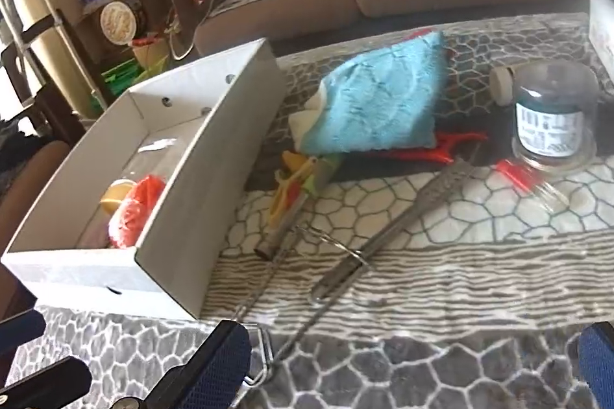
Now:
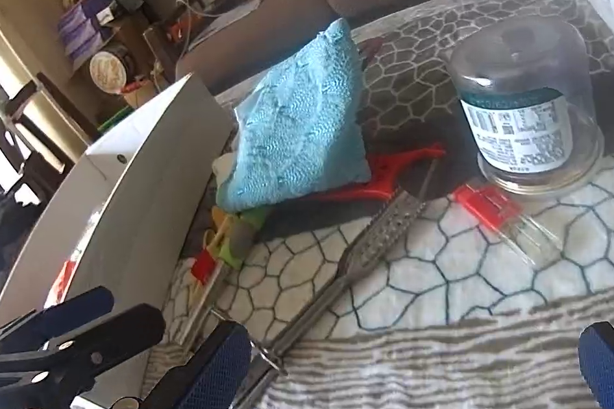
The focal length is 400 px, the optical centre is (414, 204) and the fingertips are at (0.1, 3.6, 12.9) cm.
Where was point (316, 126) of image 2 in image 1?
[408, 101]
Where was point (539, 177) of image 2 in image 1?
[554, 160]
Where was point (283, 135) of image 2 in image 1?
[380, 103]
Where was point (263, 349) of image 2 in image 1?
[355, 251]
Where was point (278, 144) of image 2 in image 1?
[374, 109]
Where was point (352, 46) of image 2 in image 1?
[443, 52]
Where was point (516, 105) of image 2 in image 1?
[555, 112]
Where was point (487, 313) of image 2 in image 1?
[520, 237]
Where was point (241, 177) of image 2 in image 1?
[339, 128]
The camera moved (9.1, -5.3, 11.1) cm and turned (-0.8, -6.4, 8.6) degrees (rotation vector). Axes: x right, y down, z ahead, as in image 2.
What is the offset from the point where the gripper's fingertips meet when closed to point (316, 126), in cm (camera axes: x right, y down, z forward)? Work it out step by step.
Match in image 1: (408, 101)
Lens distortion: small
With the camera's turn undone = (408, 101) rotated by (0.8, 6.4, -8.6) degrees = (437, 93)
Shift in x = 437 − 316 = 121 px
Pixels from centre = 437 − 414 = 23 px
Depth = (focal length × move right − pixels from centre × move ahead) ÷ shift = (400 × 9.1 − 23 × 11.1) ÷ 121 = (3640 − 255.3) ÷ 121 = 3384.7 ÷ 121 = 28.0 cm
Right of the camera ≈ -7.0 cm
Down from the camera ≈ -5.6 cm
Offset = (right, down, depth) − fingertips = (-7.0, -5.6, 28.0) − (0.1, 3.6, 12.9) = (-7.1, -9.2, 15.1) cm
Is that point where the fingertips would close? no
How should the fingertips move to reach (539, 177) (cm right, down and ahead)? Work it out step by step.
Match in image 1: (554, 160)
Lens distortion: too large to triangulate
Depth ≈ 23.4 cm
Right of the camera ≈ 7.6 cm
Down from the camera ≈ -1.6 cm
Offset = (right, down, depth) − fingertips = (7.6, -1.6, 23.4) − (0.1, 3.6, 12.9) = (7.5, -5.2, 10.5) cm
Is that point where the fingertips would close? no
